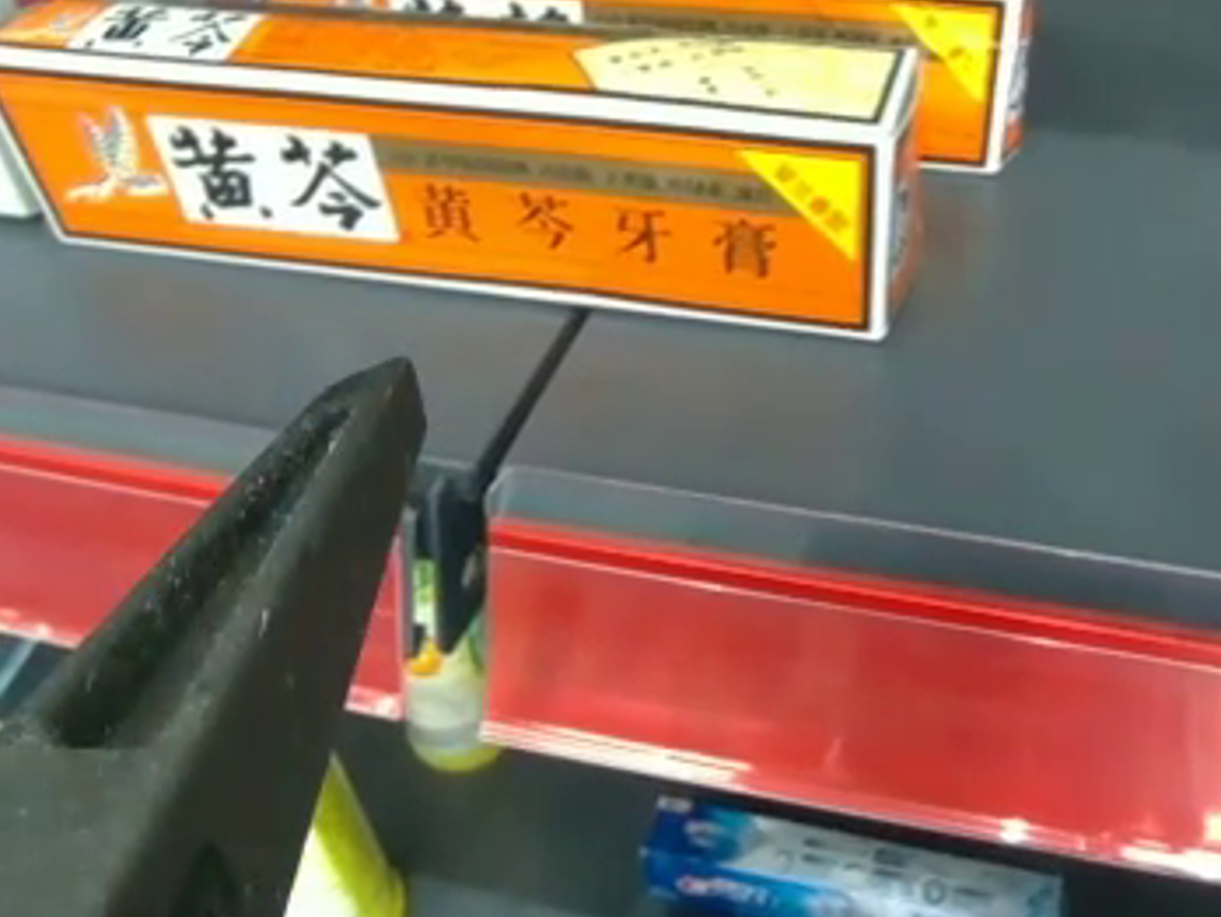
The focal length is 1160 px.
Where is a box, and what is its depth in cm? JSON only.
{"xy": [561, 162], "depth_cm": 21.7}
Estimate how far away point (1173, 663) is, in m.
0.18
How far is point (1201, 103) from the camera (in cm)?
30.7
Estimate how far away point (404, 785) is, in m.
0.62
